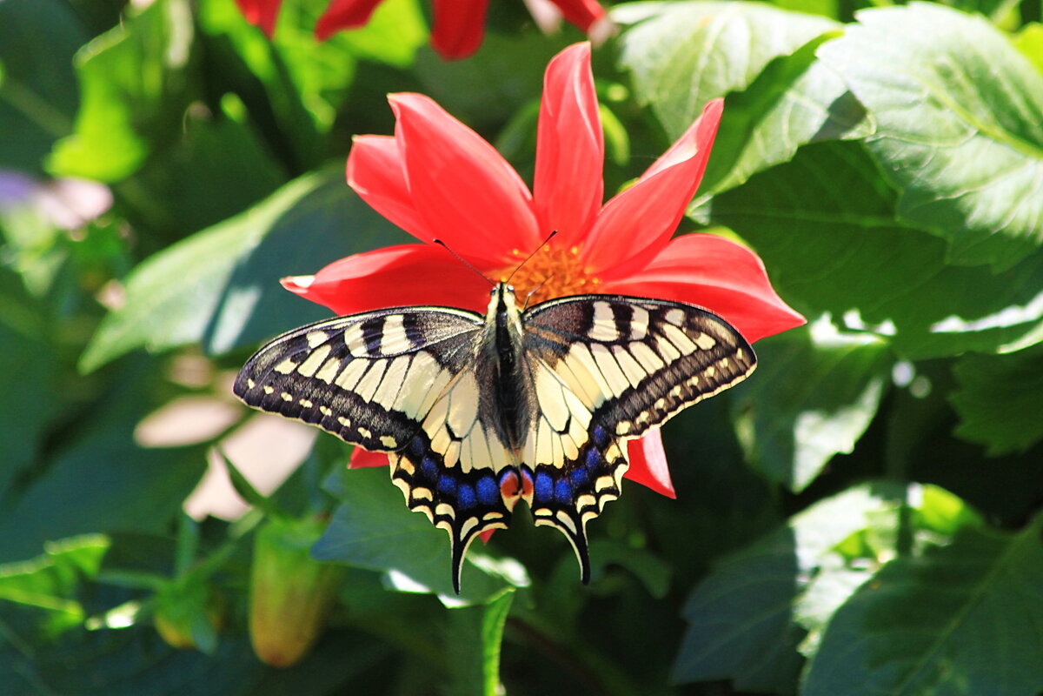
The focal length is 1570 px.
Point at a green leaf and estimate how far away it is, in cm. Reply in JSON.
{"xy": [240, 271], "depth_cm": 27.2}
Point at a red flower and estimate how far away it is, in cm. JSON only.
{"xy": [521, 219], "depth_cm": 23.3}
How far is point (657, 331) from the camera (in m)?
0.216
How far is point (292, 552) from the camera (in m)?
0.246
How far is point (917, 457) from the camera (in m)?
0.282
